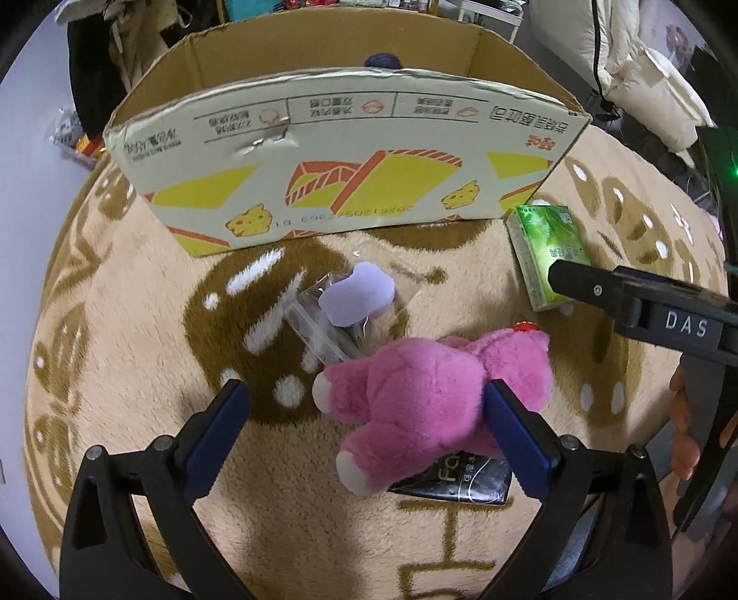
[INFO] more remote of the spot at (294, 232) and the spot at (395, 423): The spot at (294, 232).
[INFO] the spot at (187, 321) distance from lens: 15.3 cm.
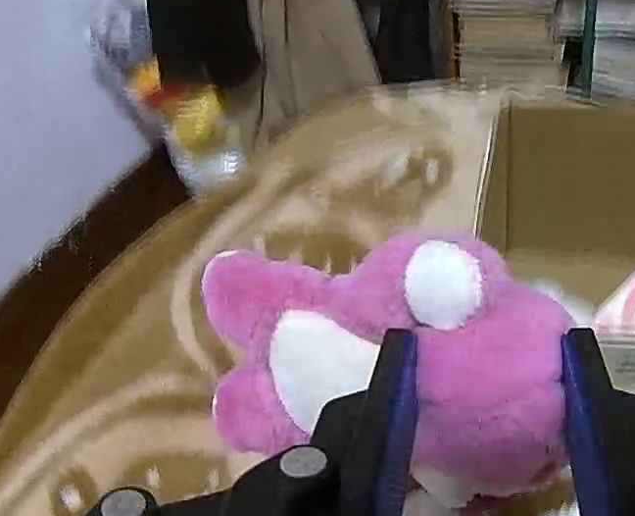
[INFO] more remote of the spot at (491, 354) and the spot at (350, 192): The spot at (350, 192).
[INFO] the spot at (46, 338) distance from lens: 110.9 cm.
